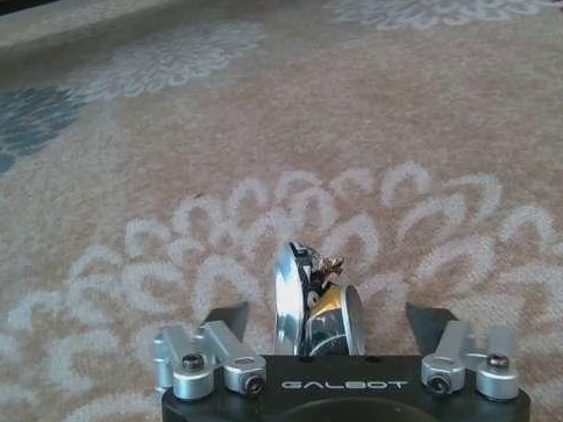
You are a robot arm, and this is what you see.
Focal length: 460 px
In this image, the depth of the spot at column 151, row 193 is roughly 405 mm.
The z-distance from the camera to the spot at column 489, row 122 is 380 mm.
Of the spot at column 304, row 220 and the spot at column 330, row 113, the more distant from the viewpoint is the spot at column 330, row 113.
Looking at the spot at column 161, row 207 and the spot at column 358, row 93, the one further back is the spot at column 358, row 93.
The distance of the spot at column 358, row 93 from the spot at column 304, row 220 is about 210 mm.
The camera is separated from the spot at column 323, row 159 by 389 mm.
The Euclidean distance from the spot at column 489, row 122 to the spot at column 330, row 113 measures 150 mm.
